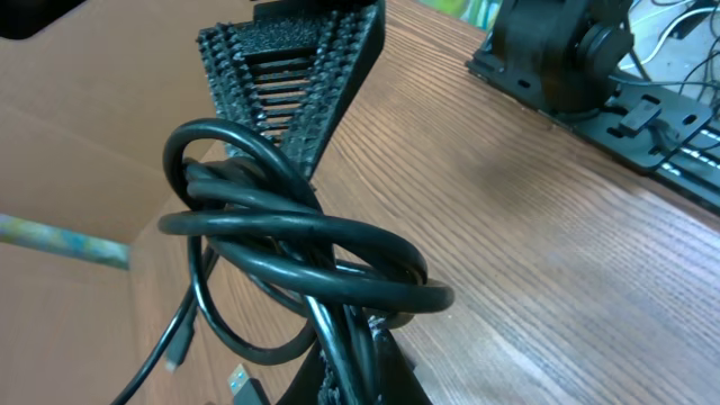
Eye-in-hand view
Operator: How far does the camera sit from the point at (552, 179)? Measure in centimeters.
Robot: 37.5cm
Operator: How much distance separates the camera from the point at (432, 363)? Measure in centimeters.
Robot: 37.9cm
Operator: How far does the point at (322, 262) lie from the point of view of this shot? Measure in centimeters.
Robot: 7.7cm
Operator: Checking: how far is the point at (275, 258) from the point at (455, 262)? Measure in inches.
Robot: 13.9in
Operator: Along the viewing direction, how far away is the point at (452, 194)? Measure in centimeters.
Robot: 43.1cm
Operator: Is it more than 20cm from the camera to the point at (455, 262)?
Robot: yes
